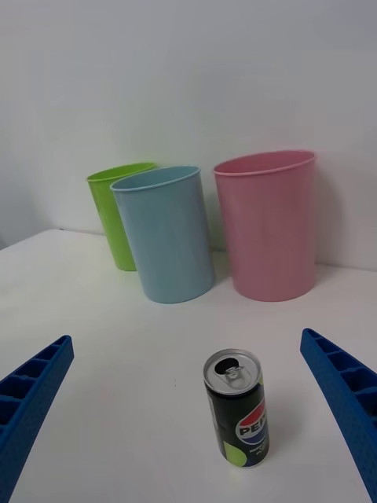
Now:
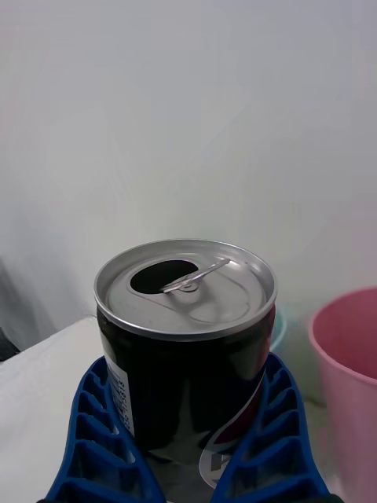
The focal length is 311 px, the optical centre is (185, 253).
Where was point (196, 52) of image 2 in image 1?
out of view
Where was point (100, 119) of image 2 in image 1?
[67, 36]
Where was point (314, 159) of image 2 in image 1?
[223, 70]
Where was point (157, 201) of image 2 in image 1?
[116, 109]
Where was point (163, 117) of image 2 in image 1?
[122, 37]
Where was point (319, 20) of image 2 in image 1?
out of view
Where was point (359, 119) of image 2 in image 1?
[247, 42]
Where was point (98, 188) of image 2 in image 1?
[64, 101]
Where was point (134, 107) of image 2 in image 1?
[98, 27]
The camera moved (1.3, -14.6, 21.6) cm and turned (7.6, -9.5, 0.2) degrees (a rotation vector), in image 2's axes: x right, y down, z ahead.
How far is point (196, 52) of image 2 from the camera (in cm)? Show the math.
Match in image 1: out of view, so can't triangulate
Depth ≈ 39.8 cm
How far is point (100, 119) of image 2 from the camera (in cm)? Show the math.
Match in image 1: (67, 36)
Lens distortion: too large to triangulate
Depth ≈ 59.5 cm
